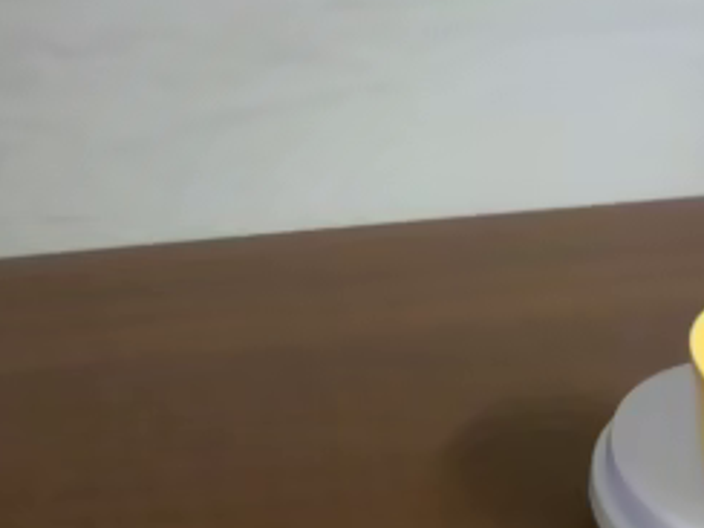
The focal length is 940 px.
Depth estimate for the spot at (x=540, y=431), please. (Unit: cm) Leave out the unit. 42.8
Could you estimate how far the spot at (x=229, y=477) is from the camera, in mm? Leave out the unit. 393
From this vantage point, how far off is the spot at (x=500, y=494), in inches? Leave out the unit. 15.2
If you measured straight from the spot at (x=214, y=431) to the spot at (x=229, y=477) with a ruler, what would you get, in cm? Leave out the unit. 3.6
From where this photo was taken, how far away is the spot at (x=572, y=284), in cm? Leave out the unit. 56.4
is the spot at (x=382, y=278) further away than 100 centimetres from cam no
